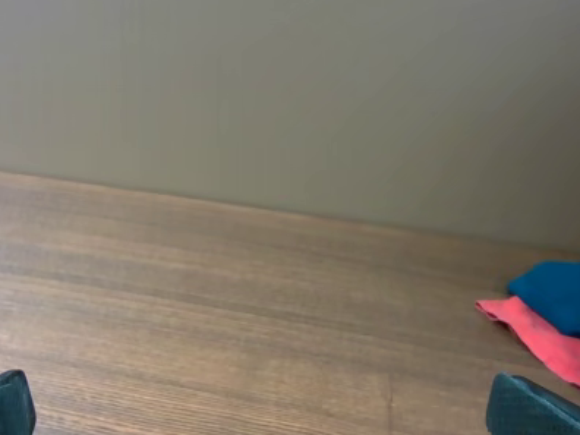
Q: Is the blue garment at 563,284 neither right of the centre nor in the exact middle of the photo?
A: No
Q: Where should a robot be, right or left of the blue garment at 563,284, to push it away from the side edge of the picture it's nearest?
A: Right
